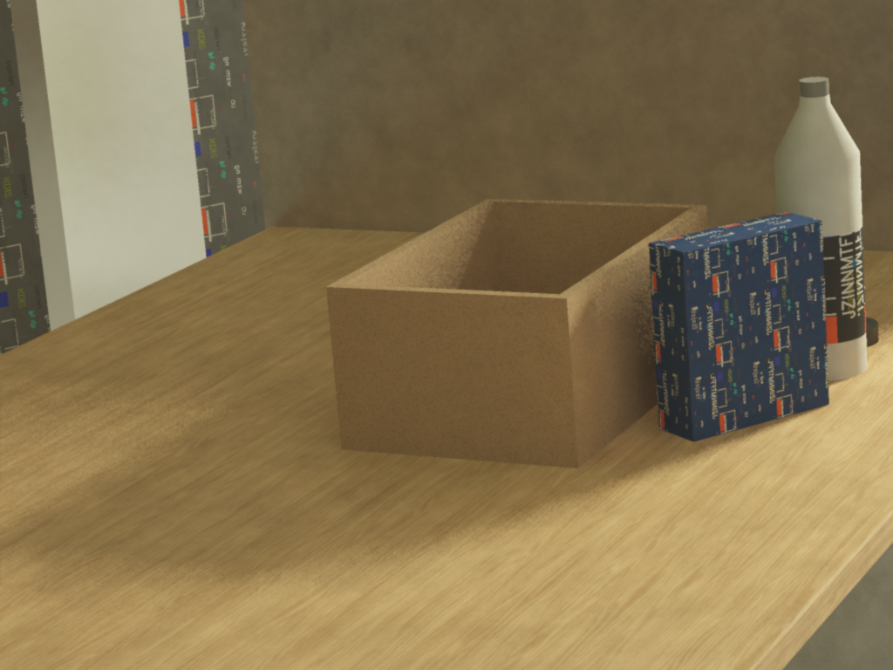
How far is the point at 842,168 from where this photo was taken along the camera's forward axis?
8.583ft

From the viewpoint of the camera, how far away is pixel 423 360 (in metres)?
2.506

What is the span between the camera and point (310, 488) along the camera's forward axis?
247.0 cm

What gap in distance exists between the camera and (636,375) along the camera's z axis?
101.77 inches

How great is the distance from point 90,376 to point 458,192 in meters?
0.706

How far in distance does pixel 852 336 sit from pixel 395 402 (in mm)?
497

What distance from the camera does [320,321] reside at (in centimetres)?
306.1

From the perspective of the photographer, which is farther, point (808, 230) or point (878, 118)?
point (878, 118)

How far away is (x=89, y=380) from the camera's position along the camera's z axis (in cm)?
289.2

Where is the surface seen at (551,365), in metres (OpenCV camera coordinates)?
(0.101, 0.029, 2.445)

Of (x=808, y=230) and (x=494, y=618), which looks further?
(x=808, y=230)

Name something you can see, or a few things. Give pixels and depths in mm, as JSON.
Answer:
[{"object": "box", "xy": [739, 324], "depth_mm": 2513}]

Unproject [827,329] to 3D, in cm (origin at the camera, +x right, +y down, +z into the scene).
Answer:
(39.6, -0.6, 265.6)

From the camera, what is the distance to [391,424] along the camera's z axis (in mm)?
2543

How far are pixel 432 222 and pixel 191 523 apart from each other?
1.126 meters

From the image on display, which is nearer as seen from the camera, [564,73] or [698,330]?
[698,330]

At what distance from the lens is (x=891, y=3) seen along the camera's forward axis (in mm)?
3081

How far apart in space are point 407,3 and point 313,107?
0.213 meters
